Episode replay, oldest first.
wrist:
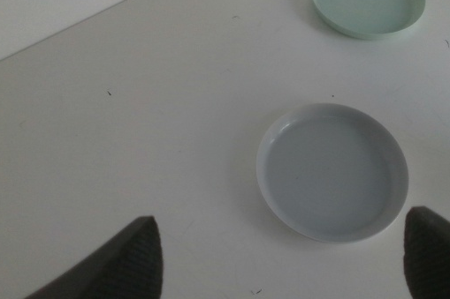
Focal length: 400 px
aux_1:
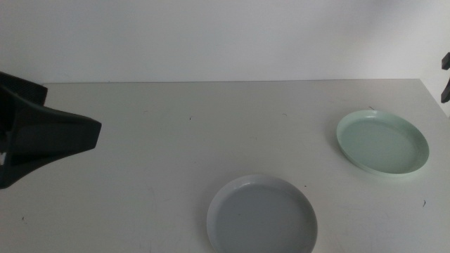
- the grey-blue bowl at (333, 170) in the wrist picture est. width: 7.2 inches
